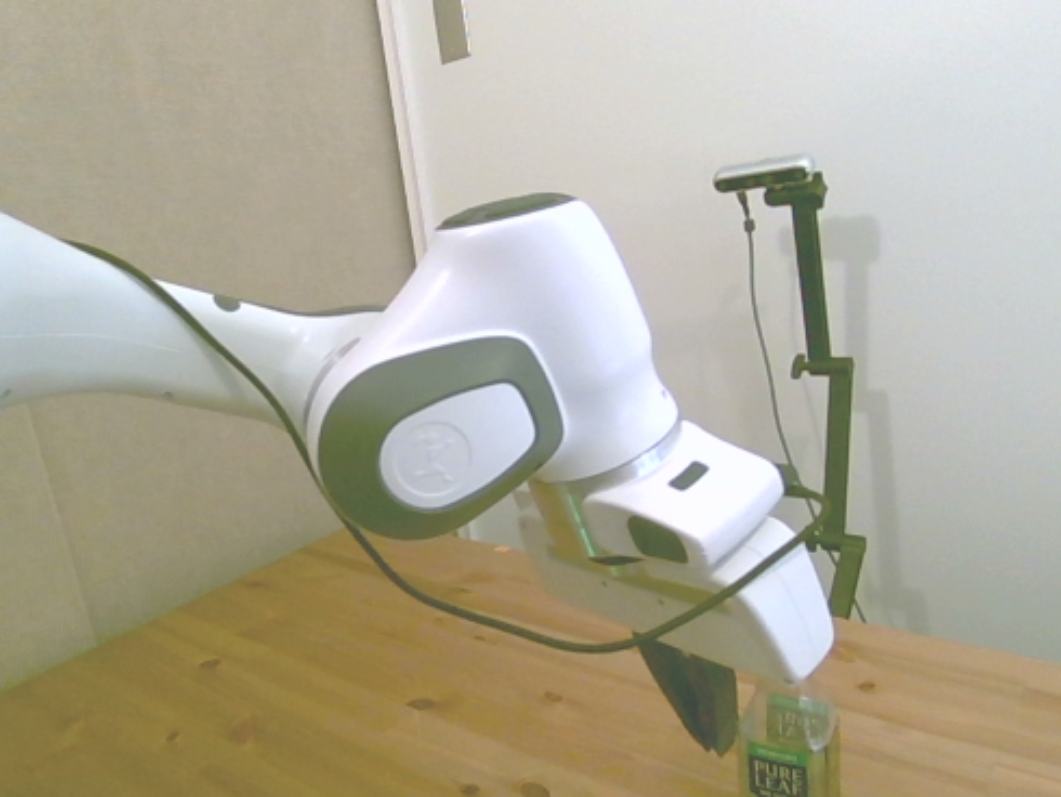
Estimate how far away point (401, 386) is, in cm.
35.0
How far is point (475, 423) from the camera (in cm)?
35.7
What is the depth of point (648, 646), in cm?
49.6
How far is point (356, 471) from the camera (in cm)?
35.5
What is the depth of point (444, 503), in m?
0.36
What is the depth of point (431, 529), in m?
0.37
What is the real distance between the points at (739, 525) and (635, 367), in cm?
8.6
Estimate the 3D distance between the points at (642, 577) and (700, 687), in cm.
8.0
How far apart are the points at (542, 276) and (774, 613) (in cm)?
18.3
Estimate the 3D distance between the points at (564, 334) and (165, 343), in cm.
20.4
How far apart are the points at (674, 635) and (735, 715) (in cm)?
8.4
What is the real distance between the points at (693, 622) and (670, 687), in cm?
9.1
